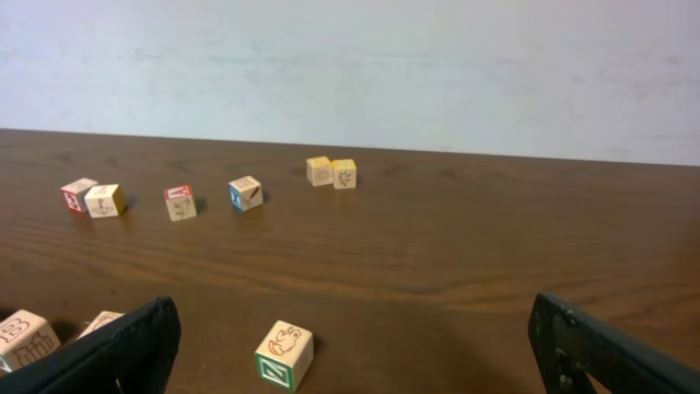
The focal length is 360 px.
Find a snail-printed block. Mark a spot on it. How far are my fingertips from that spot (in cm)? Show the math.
Where the fingertips would meet: pixel (346, 326), depth ≈ 9.5 cm
Snail-printed block: pixel (286, 349), depth ≈ 24.2 cm
Forward = object depth − fingertip depth = 24.2 − 9.5 = 14.7 cm
Right of the fingertips ≈ -4.1 cm
Down from the fingertips ≈ 7.1 cm
Total distance = √(forward² + right² + down²) = √(14.7² + (-4.1)² + 7.1²) = 16.8 cm
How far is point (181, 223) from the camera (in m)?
0.413
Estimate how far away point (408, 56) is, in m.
0.521
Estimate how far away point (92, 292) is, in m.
0.320
